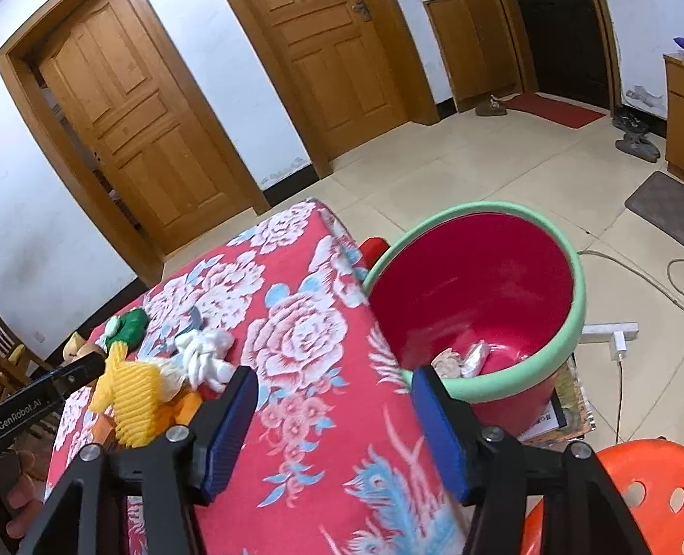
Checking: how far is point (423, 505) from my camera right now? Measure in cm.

It's about 15.3 cm away.

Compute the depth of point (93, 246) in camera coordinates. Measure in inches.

Depth: 61.6 in.

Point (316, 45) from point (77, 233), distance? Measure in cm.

About 192.0 cm, straight-line.

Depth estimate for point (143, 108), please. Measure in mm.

It's about 1501 mm away.

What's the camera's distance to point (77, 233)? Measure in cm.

Point (77, 233) sits about 146.9 cm away.

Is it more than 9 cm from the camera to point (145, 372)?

yes

